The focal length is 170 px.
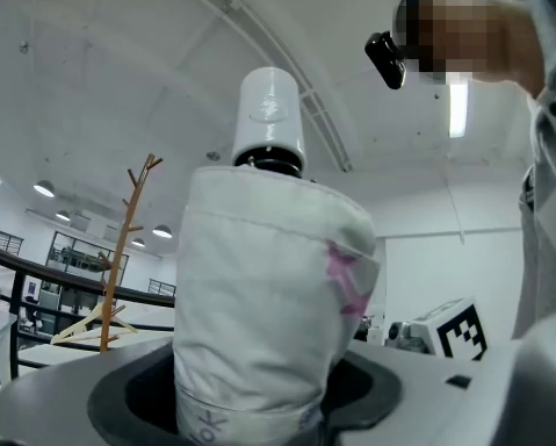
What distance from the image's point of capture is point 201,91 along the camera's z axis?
2103 mm

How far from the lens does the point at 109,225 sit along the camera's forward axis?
433.0cm

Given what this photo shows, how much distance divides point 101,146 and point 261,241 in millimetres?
4552

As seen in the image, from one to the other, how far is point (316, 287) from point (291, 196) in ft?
0.104

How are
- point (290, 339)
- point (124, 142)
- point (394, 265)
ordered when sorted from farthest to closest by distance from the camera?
1. point (124, 142)
2. point (394, 265)
3. point (290, 339)

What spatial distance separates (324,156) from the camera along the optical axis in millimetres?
2994

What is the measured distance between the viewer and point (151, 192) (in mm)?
3879

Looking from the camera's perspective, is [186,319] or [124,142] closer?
[186,319]

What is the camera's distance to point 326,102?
206.0 centimetres

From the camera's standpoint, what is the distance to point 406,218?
2297 millimetres

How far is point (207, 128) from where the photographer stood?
265.6cm

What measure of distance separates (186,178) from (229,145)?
1.384 m

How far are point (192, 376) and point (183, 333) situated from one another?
1.9 cm

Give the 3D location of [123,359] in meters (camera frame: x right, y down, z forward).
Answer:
(-0.065, 0.058, 0.043)

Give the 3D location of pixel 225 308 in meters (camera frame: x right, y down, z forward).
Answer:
(-0.017, 0.029, 0.053)

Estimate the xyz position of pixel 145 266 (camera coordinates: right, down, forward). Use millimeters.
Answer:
(-4849, 1501, 5205)

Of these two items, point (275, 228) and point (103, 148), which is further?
point (103, 148)

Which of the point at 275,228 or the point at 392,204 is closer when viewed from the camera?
the point at 275,228

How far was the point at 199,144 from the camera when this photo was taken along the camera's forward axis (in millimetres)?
2915

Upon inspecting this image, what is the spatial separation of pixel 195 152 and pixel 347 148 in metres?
2.656

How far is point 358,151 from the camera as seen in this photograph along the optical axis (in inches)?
108.31

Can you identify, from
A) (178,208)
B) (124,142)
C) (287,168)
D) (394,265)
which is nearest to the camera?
(287,168)

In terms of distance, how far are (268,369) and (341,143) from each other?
9.963 ft
